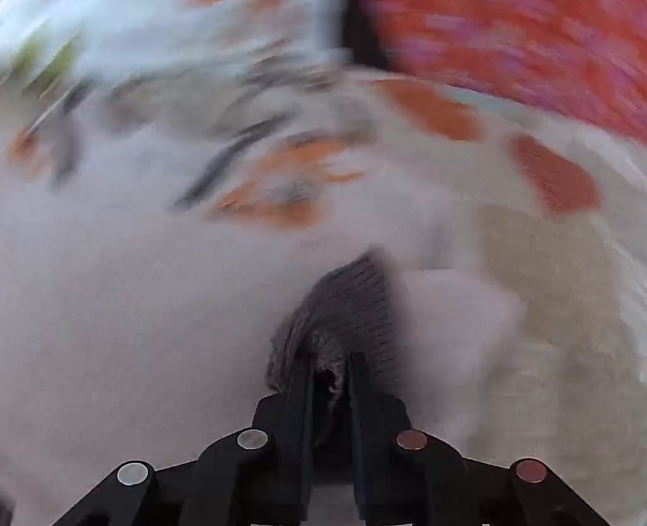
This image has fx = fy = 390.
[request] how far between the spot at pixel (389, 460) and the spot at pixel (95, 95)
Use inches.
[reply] ~13.0 inches
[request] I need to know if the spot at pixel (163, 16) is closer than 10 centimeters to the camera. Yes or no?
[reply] no
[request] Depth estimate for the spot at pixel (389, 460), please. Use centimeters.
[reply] ~7.5 centimeters
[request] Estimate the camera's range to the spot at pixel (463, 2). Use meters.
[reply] ~0.286 meters
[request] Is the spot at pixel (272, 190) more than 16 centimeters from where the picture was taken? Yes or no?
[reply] yes
